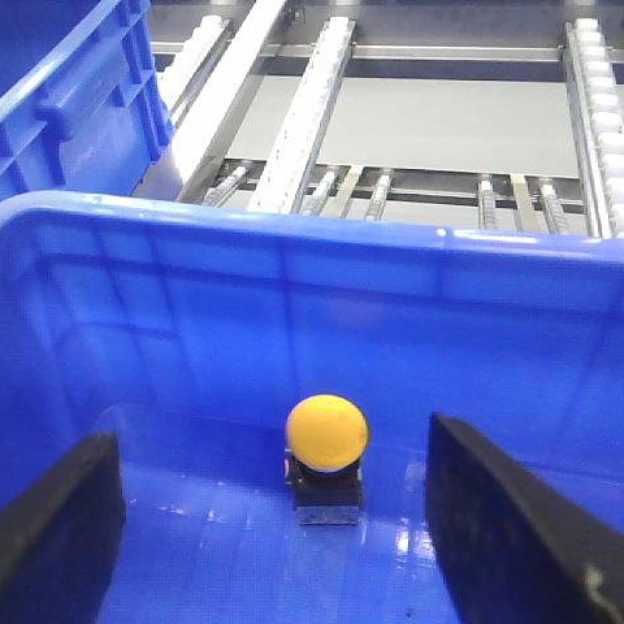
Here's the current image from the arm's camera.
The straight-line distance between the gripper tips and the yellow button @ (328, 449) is 175 millimetres.
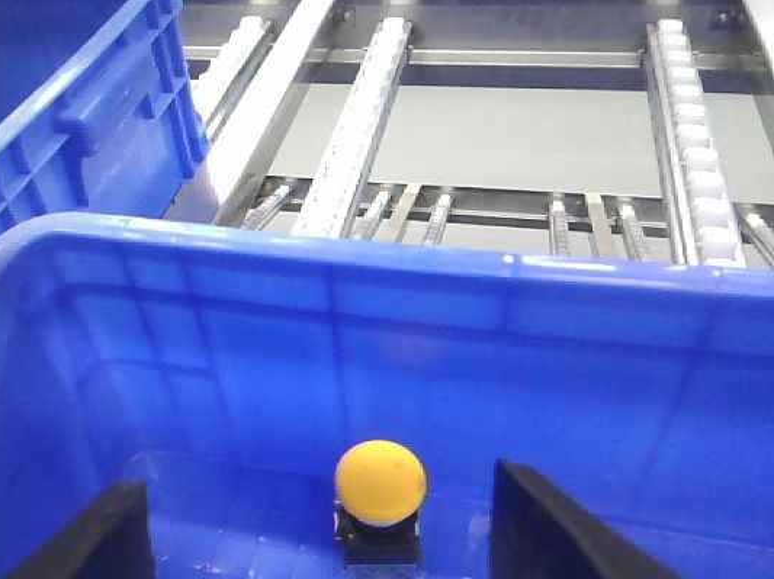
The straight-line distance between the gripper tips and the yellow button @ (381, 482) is 178 millimetres.
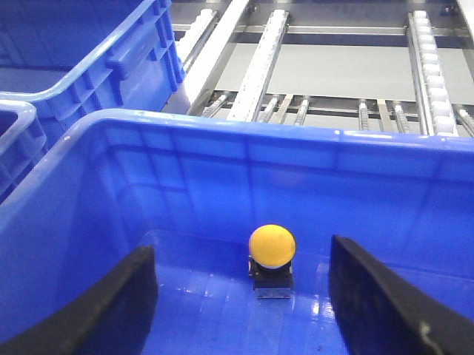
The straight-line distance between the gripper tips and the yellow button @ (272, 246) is 177 millimetres.
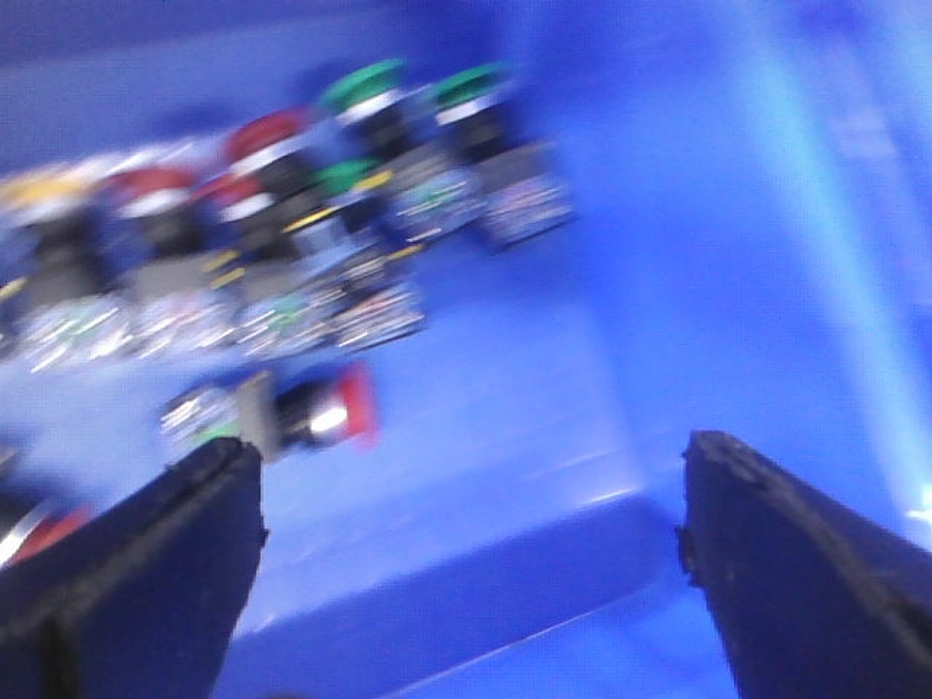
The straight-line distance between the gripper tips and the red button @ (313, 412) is 183 millimetres.
